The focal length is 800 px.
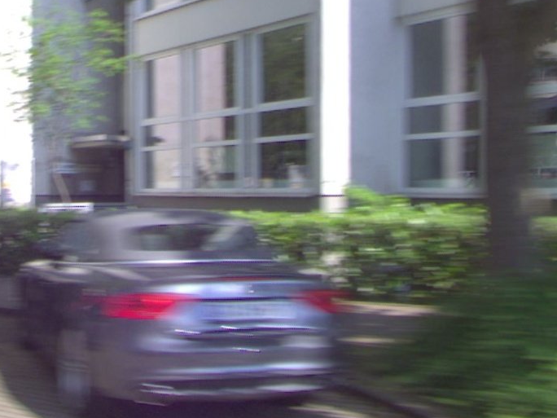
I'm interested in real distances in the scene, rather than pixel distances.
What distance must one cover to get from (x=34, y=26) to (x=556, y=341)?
38.0 ft

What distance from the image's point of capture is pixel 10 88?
1503 centimetres

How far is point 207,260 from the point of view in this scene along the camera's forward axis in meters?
5.49

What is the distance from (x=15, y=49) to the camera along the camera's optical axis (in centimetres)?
1728

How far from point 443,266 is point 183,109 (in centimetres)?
731

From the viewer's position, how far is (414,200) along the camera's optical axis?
14.3 metres

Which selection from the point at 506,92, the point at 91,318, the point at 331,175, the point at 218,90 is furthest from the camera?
the point at 218,90

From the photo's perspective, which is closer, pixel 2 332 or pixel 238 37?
pixel 2 332

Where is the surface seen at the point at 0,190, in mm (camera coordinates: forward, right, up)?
(13881, -5012, 314)

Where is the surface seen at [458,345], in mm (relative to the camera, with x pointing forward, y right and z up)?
(6295, 1249, -949)

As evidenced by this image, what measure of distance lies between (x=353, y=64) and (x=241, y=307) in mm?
9469

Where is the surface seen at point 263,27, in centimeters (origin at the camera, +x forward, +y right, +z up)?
(1457, -30, 312)

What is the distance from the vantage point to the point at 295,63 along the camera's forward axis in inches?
757

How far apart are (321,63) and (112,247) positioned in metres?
8.51

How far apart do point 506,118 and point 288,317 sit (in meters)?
2.52

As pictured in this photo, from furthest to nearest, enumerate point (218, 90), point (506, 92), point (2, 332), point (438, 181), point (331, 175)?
point (218, 90) → point (438, 181) → point (331, 175) → point (2, 332) → point (506, 92)

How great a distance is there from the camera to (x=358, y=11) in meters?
14.0

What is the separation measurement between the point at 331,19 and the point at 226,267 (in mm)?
8835

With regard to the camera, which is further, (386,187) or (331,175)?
(386,187)

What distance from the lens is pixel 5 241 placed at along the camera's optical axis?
13.3 m

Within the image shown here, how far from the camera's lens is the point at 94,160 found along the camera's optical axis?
18898 mm

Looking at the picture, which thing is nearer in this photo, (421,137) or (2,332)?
(2,332)

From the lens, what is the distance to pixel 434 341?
6561 millimetres
